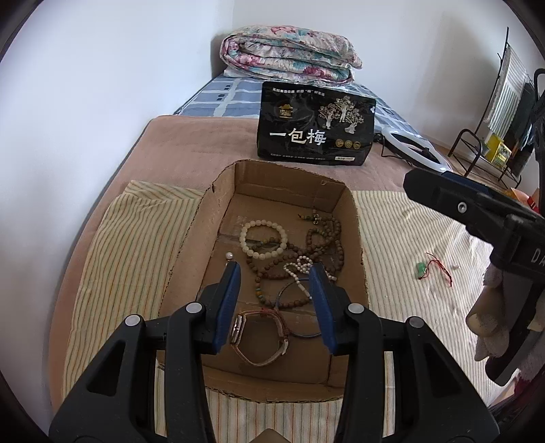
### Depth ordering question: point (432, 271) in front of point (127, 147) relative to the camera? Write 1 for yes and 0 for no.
1

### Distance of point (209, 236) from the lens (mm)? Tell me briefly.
Measured from the camera, point (209, 236) is 242 mm away.

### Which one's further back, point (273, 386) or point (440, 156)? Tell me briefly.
Looking at point (273, 386) and point (440, 156), the one further back is point (440, 156).

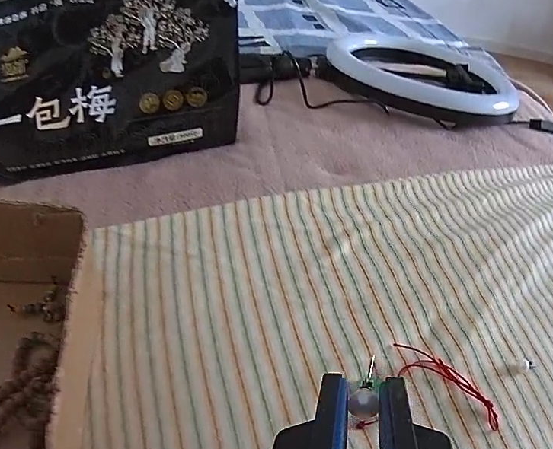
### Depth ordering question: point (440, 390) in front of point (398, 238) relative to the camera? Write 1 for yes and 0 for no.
1

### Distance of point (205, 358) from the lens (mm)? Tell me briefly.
Measured from the camera, point (205, 358) is 253 mm away.

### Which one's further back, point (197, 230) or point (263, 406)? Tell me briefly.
Looking at point (197, 230) and point (263, 406), the one further back is point (197, 230).

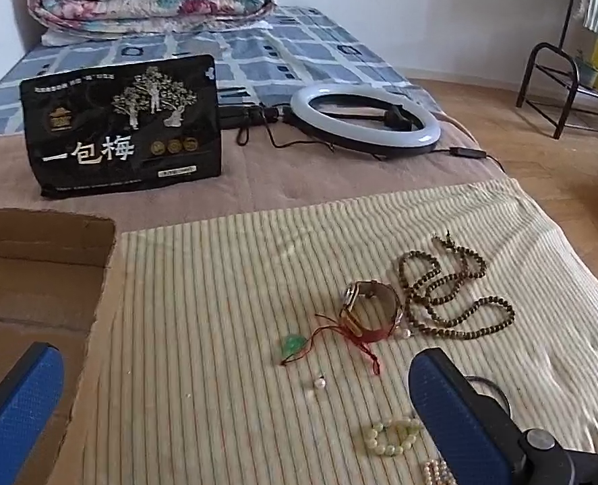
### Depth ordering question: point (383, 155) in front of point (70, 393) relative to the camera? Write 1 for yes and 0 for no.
0

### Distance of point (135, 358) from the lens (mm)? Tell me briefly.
Measured from the camera, point (135, 358) is 312 mm away.

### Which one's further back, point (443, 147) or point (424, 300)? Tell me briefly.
Looking at point (443, 147) and point (424, 300), the one further back is point (443, 147).

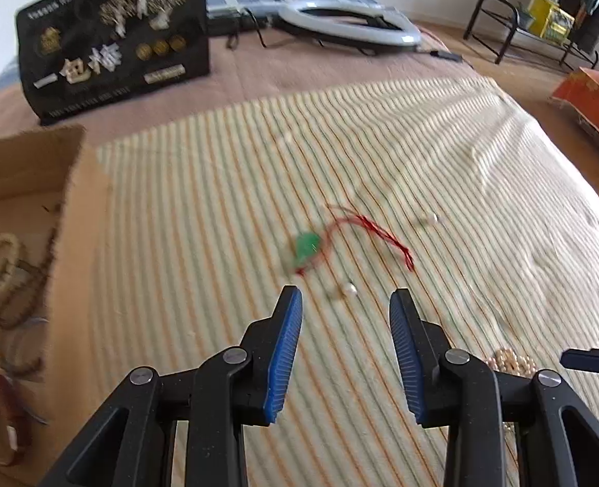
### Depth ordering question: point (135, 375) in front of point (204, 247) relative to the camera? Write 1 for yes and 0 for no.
1

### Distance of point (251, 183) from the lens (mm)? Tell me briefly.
Measured from the camera, point (251, 183) is 244 mm away.

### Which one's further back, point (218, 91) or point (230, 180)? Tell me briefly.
Looking at point (218, 91) and point (230, 180), the one further back is point (218, 91).

